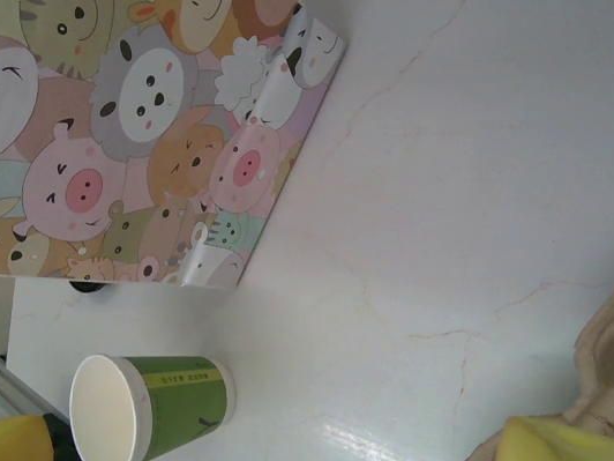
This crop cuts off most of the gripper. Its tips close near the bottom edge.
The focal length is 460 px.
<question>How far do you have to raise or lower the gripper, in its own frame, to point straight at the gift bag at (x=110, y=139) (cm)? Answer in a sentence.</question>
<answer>For the arm to point straight at the gift bag at (x=110, y=139), its up/down shift in the end effector's frame is 3.0 cm up.</answer>
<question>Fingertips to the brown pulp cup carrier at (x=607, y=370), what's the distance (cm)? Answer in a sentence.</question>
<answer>From the fingertips, the distance to the brown pulp cup carrier at (x=607, y=370) comes to 17.9 cm.</answer>
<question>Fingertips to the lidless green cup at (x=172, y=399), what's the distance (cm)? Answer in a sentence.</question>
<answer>From the fingertips, the distance to the lidless green cup at (x=172, y=399) comes to 24.8 cm.</answer>
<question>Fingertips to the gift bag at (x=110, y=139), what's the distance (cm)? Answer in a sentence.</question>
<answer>From the fingertips, the distance to the gift bag at (x=110, y=139) comes to 20.0 cm.</answer>
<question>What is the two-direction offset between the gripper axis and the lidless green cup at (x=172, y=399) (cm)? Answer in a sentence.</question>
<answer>To center the lidless green cup at (x=172, y=399) on the tool axis, the gripper moves 7.2 cm to the left and 15.2 cm down.</answer>
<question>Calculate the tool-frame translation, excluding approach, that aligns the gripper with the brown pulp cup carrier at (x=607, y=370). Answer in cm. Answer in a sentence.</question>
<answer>In the gripper's frame, pointing the fingers straight at the brown pulp cup carrier at (x=607, y=370) calls for a shift of 14.6 cm to the right and 5.2 cm down.</answer>
